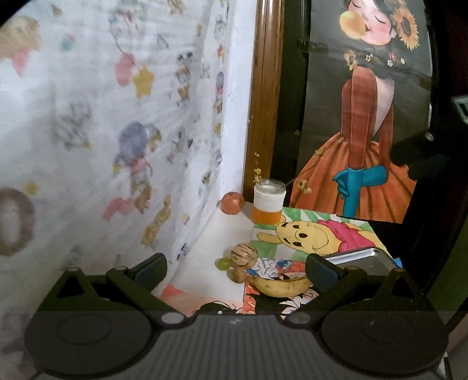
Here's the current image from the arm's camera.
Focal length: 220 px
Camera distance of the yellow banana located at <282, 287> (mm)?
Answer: Approximately 325 mm.
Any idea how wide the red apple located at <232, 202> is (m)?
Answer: About 0.061 m, judging by the image.
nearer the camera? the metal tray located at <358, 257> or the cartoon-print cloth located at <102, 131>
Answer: Going with the cartoon-print cloth.
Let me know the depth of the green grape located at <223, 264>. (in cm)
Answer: 38.6 cm.
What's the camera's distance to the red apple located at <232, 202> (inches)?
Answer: The red apple located at <232, 202> sits about 22.6 in away.
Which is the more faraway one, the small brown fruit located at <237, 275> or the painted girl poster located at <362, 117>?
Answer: My answer is the painted girl poster.
